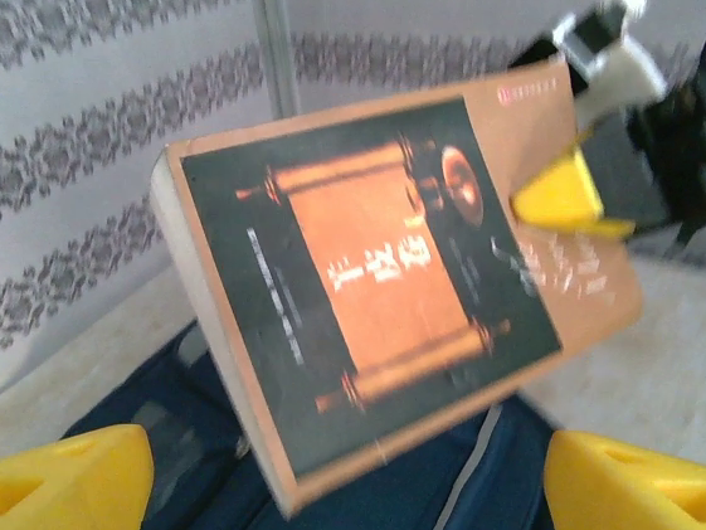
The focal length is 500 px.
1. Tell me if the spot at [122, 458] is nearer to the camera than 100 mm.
Yes.
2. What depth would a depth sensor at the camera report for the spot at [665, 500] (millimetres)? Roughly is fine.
67 mm.
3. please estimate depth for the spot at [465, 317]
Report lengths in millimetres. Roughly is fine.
219 mm.
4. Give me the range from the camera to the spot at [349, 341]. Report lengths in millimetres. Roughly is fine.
199 mm.
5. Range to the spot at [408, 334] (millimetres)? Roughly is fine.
208 mm.
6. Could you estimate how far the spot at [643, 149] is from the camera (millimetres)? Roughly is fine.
255 mm.
